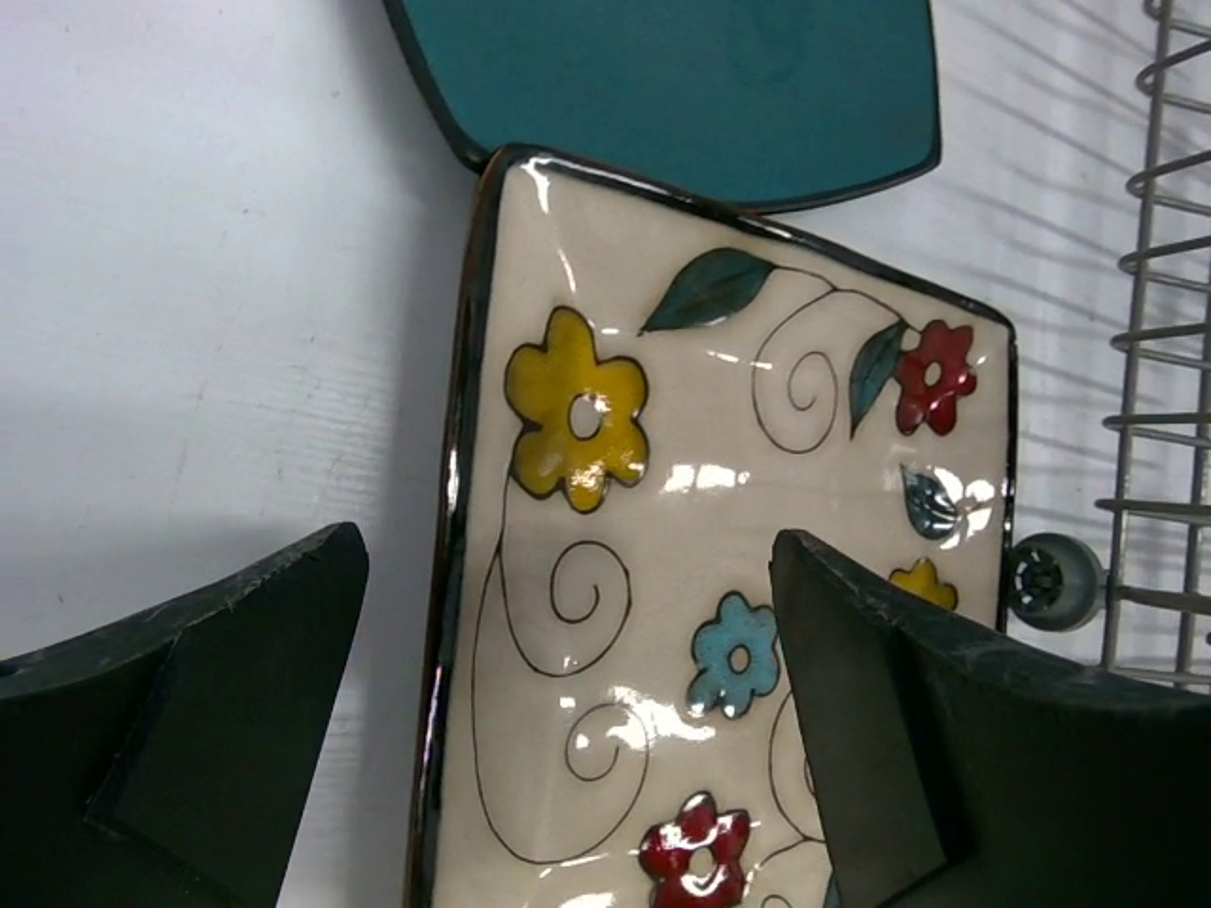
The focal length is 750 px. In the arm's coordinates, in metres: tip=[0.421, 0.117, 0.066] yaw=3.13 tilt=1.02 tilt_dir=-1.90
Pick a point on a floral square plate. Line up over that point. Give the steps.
Floral square plate: at (691, 379)
Going straight down, the gripper lands at: (518, 538)
Gap right in the image ≈ 0.053 m
Gap up in the image ≈ 0.043 m
Image right, in the arm's axes = (cos(yaw), sin(yaw)) = (cos(3.13), sin(3.13)) = (-1.000, 0.012)
Image up, in the arm's axes = (-sin(yaw), cos(yaw)) = (-0.012, -1.000)
Move = gap right × image right + gap up × image up = 0.053 × (-1.000, 0.012) + 0.043 × (-0.012, -1.000) = (-0.054, -0.042) m
Goal = tip + move = (0.421, 0.117) + (-0.054, -0.042) = (0.367, 0.075) m
Distance to move = √((-0.054)² + (-0.042)²) = 0.068 m
Lined up before the move (within 0.02 m)? 0.068 ≥ 0.02, so no
